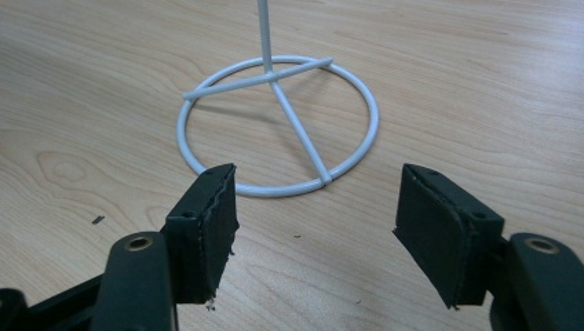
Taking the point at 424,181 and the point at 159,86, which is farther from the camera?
the point at 159,86

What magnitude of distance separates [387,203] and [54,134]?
0.224 m

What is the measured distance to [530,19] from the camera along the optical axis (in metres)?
0.272

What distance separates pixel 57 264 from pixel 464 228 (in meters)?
0.178

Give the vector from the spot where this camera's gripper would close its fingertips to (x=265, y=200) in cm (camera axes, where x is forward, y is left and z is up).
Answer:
(5.2, 2.3, -1.1)

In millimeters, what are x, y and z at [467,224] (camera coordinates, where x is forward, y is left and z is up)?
(69, -41, -13)

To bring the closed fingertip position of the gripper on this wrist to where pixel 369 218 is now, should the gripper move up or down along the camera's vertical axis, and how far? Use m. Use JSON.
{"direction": "down", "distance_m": 0.019}

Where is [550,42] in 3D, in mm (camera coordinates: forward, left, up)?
(247, -216, 103)

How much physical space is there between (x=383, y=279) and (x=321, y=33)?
221mm

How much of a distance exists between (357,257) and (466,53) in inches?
7.98

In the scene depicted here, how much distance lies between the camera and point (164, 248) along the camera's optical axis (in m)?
0.064

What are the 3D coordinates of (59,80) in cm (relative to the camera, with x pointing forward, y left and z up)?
(24.6, 19.2, 7.1)

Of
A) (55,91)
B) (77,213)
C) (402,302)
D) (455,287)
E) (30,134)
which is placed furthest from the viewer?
(55,91)

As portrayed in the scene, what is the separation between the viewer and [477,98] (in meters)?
0.207

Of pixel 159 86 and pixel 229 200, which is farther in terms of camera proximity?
pixel 159 86

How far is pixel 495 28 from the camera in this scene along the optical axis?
0.265 meters

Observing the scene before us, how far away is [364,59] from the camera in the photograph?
0.243 metres

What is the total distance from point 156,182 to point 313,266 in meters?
0.103

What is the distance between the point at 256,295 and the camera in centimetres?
13.3

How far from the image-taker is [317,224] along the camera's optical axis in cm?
15.4

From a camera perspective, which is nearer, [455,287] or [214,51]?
[455,287]

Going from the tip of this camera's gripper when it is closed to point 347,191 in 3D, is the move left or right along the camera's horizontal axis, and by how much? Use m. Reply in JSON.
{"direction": "right", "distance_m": 0.022}

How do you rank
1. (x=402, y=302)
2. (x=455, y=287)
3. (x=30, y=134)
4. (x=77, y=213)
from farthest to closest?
(x=30, y=134) → (x=77, y=213) → (x=402, y=302) → (x=455, y=287)

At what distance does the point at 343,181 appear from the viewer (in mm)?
169

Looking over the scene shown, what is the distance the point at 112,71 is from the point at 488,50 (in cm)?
31.4

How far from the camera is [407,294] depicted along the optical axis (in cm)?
13.0

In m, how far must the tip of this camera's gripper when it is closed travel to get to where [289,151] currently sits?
0.076
